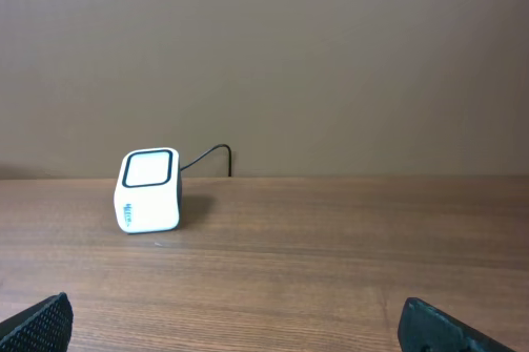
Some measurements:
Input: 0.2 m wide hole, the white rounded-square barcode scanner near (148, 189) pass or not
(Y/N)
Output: Y.
